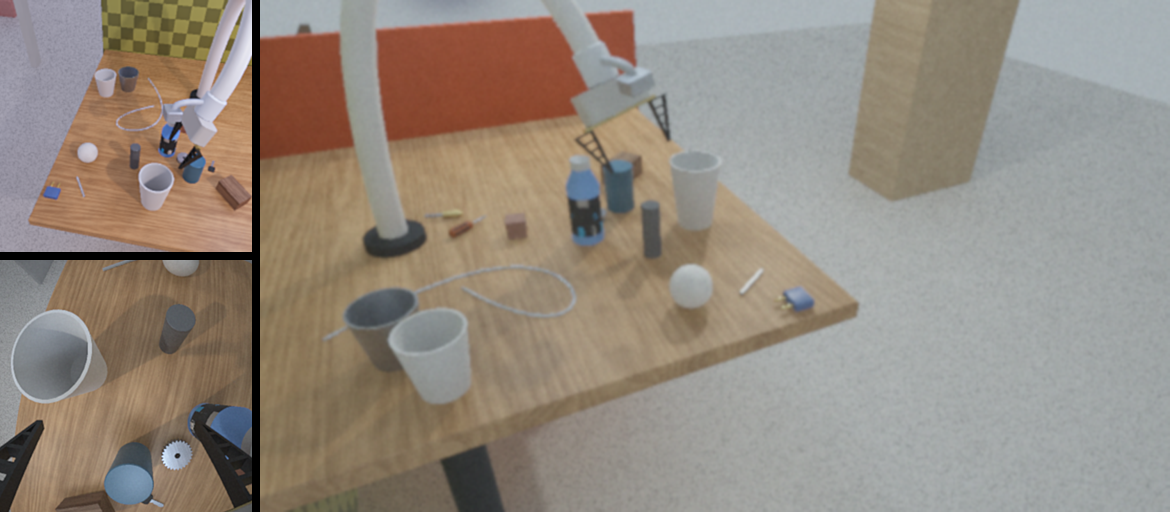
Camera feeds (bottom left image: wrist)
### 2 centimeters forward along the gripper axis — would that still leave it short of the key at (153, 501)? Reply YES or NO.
YES

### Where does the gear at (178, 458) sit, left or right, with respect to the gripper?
Right

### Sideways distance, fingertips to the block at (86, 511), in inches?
Left: 1.5 inches

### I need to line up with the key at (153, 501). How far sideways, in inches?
Right: 2.4 inches

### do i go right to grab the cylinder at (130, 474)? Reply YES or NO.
YES

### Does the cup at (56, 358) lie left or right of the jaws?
Left

